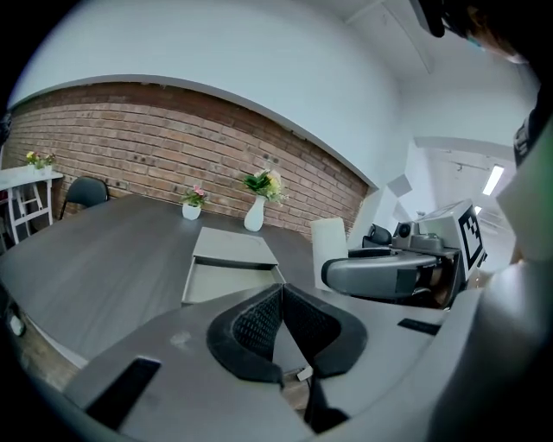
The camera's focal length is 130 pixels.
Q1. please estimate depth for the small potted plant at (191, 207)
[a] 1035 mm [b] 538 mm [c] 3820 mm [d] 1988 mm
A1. [b]

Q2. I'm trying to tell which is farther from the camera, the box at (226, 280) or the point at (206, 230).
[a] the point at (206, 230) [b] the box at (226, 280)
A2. [a]

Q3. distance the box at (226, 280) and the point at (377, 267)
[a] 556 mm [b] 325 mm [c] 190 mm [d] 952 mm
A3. [b]

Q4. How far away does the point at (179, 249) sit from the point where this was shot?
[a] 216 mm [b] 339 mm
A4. [b]

